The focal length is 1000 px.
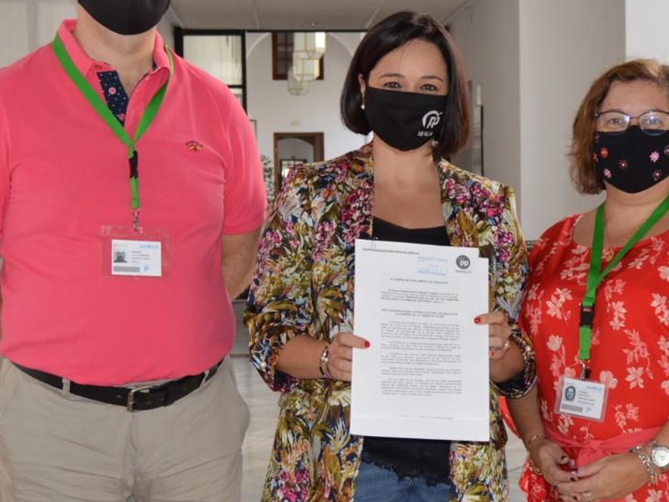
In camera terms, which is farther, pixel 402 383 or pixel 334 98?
pixel 334 98

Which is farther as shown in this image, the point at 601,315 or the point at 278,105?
the point at 278,105

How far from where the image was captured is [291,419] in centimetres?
180

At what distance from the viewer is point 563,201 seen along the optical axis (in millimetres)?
8569

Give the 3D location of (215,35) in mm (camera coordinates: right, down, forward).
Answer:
(-1477, -2672, 12525)

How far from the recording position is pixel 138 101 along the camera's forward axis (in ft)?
6.45

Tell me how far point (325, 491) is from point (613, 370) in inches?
23.8

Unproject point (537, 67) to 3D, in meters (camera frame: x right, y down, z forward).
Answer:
(1.73, -1.57, 8.45)

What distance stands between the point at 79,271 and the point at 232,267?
42 centimetres

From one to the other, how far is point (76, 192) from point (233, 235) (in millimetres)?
395

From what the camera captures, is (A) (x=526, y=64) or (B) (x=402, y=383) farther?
(A) (x=526, y=64)

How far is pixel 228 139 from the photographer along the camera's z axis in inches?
81.9

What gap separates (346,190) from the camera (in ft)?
5.94

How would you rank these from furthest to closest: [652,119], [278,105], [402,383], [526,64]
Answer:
1. [278,105]
2. [526,64]
3. [652,119]
4. [402,383]

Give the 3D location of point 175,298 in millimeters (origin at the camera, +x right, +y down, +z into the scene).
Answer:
(-302, 90, 1929)

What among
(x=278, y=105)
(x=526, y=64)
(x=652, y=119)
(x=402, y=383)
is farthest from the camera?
(x=278, y=105)

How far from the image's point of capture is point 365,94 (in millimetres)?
1868

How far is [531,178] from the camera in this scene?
8514 mm

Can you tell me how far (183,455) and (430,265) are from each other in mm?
635

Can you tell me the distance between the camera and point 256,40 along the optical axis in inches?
959

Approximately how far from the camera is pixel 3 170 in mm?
1880

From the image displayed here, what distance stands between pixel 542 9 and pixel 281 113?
17.0 m

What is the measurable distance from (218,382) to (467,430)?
581mm
